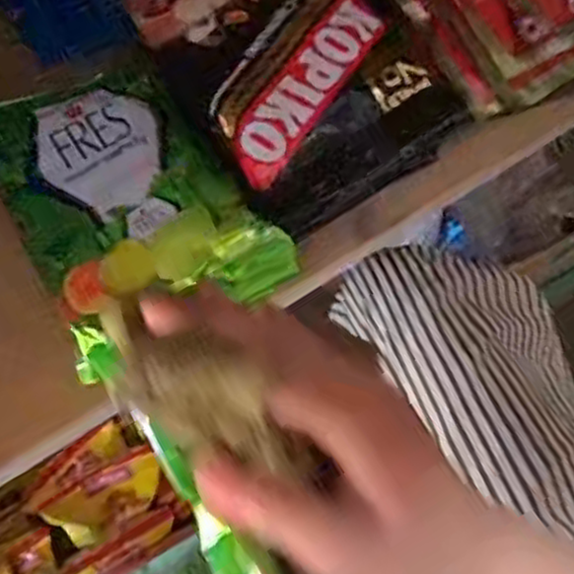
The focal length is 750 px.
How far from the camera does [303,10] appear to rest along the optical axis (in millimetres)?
462

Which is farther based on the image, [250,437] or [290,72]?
[290,72]

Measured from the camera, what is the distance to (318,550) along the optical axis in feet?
0.830

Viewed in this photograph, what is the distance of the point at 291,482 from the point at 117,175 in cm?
27.7

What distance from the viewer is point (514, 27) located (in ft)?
1.471

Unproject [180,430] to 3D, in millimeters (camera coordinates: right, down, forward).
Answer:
(-35, 47, 252)

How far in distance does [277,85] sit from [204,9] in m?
0.078

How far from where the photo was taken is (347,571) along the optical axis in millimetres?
256

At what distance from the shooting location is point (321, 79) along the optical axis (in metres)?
0.447

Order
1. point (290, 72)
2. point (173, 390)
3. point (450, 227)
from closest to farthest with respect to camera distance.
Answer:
1. point (173, 390)
2. point (290, 72)
3. point (450, 227)

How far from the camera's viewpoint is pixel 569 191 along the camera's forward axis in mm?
879

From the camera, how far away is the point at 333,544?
0.831 feet

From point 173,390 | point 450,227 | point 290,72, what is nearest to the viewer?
point 173,390

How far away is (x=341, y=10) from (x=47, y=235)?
0.232 m

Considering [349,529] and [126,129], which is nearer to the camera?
[349,529]

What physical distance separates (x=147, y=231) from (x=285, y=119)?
0.107 metres

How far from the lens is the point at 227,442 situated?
25.2cm

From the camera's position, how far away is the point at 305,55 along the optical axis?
453 mm

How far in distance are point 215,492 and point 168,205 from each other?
240 millimetres

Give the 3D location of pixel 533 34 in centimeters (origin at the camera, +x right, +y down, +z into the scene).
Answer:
(15.1, -15.5, 44.7)

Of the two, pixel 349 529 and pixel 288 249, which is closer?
pixel 349 529

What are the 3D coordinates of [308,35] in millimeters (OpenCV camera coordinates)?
(13, -157, 458)

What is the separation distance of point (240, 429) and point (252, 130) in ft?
0.763
